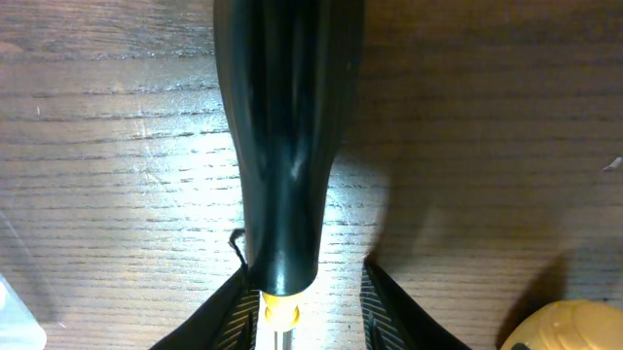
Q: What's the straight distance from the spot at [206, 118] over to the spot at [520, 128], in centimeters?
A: 6.9 centimeters.
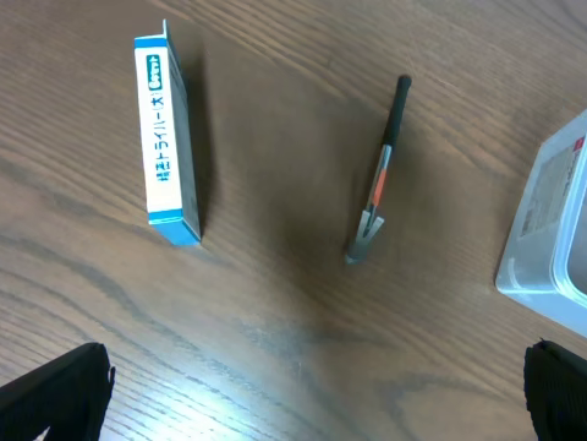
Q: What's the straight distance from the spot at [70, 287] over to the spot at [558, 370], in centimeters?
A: 32.3 centimeters.
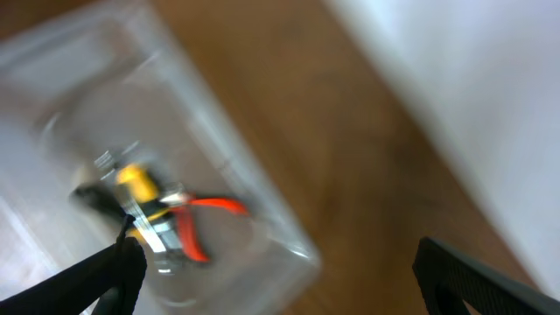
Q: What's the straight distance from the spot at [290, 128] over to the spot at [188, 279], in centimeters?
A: 23.2 centimeters.
